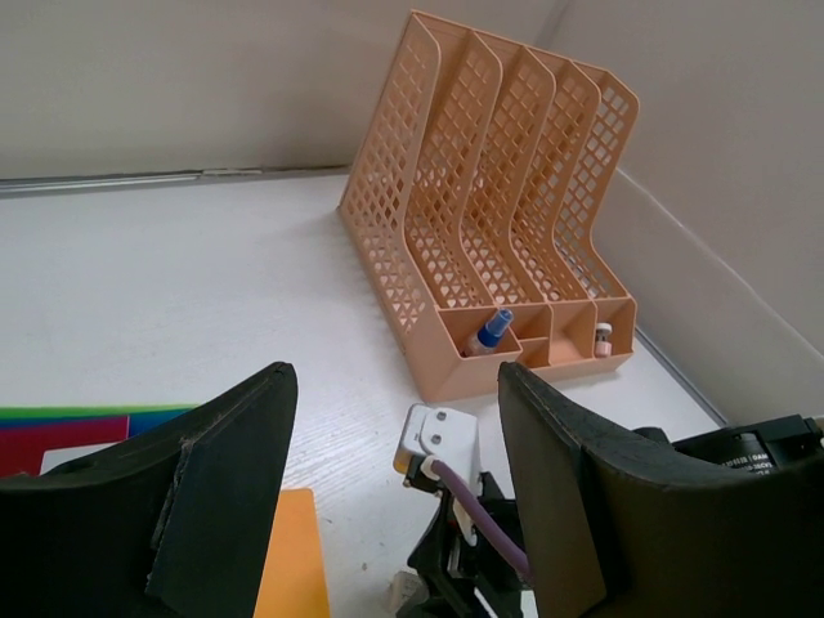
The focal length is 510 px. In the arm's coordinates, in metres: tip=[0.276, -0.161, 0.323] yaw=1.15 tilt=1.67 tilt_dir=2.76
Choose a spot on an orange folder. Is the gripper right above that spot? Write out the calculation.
Orange folder: at (292, 582)
Going straight down, the gripper lands: below the image
Offset right in the image: about 0.022 m
Offset up in the image: about 0.023 m
Image right, in the arm's axes = (cos(yaw), sin(yaw)) = (cos(1.15), sin(1.15)) = (0.408, 0.913)
Image up, in the arm's axes = (-sin(yaw), cos(yaw)) = (-0.913, 0.408)
Move = offset right * image right + offset up * image up = 0.022 * (0.408, 0.913) + 0.023 * (-0.913, 0.408) = (-0.012, 0.029) m
Target = tip + move = (0.276, -0.161) + (-0.012, 0.029) = (0.264, -0.132) m
Length of the move = sqrt((-0.012)^2 + 0.029^2) = 0.031 m
Lined up (within 0.02 m)? 0.031 >= 0.02, so no
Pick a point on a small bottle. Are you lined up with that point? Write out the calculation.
Small bottle: at (482, 344)
Going straight down, the gripper lands: below the image
Offset right in the image: about 0.164 m
Offset up in the image: about 0.243 m
Image right, in the arm's axes = (cos(yaw), sin(yaw)) = (cos(1.15), sin(1.15)) = (0.408, 0.913)
Image up, in the arm's axes = (-sin(yaw), cos(yaw)) = (-0.913, 0.408)
Move = offset right * image right + offset up * image up = 0.164 * (0.408, 0.913) + 0.243 * (-0.913, 0.408) = (-0.155, 0.249) m
Target = tip + move = (0.276, -0.161) + (-0.155, 0.249) = (0.121, 0.088) m
Length of the move = sqrt((-0.155)^2 + 0.249^2) = 0.293 m
Lined up (within 0.02 m)? 0.293 >= 0.02, so no
